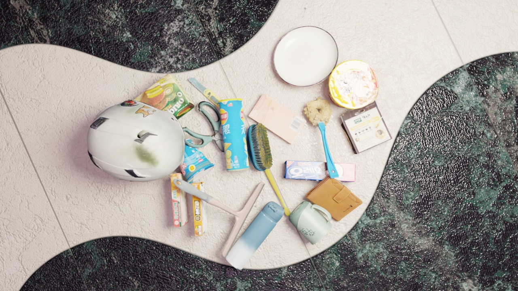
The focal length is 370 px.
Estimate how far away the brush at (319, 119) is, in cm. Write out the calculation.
Edge pixels: (308, 102), (338, 177)
True size across the view ≈ 23.5 cm
Size in pixels = √((338 - 308)² + (177 - 102)²) = 81 px
Distance = focal length × true size / size in pixels = 370 × 23.5 / 81 = 107.3 cm
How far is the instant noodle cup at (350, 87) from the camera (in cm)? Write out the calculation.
Edge pixels: (328, 84), (378, 84)
True size across the view ≈ 14.5 cm
Size in pixels = 378 - 328 = 50 px
Distance = focal length × true size / size in pixels = 370 × 14.5 / 50 = 107.3 cm
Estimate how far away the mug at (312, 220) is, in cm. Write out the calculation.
Edge pixels: (298, 205), (326, 234)
True size across the view ≈ 11.8 cm
Size in pixels = √((326 - 298)² + (234 - 205)²) = 40 px
Distance = focal length × true size / size in pixels = 370 × 11.8 / 40 = 109.2 cm
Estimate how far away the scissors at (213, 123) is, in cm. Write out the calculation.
Edge pixels: (203, 101), (203, 146)
True size across the view ≈ 13.7 cm
Size in pixels = 146 - 101 = 45 px
Distance = focal length × true size / size in pixels = 370 × 13.7 / 45 = 112.6 cm
